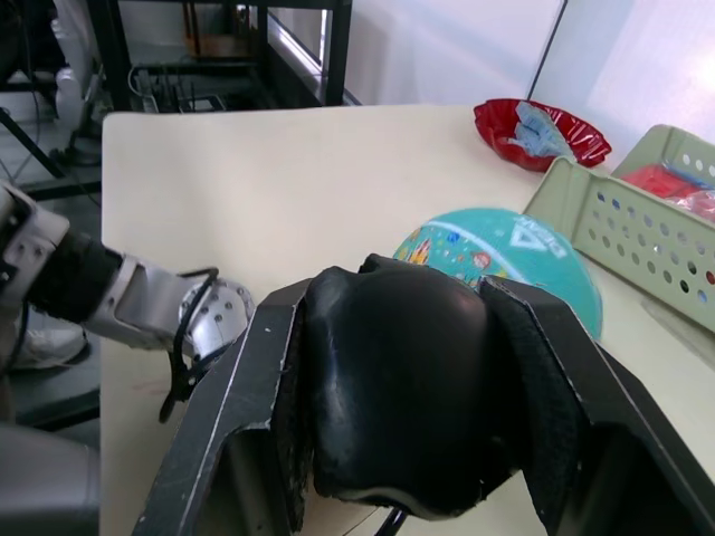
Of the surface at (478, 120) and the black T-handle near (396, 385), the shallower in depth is the black T-handle near (396, 385).
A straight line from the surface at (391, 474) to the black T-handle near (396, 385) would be 1.3cm long.
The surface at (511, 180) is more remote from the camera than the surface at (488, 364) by 60.2cm.
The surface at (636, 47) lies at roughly 74.4cm from the camera.
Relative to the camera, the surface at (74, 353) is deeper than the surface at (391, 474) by 105.8cm.
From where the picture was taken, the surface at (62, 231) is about 28.6cm away.
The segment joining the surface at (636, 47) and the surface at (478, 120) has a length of 30.5cm.
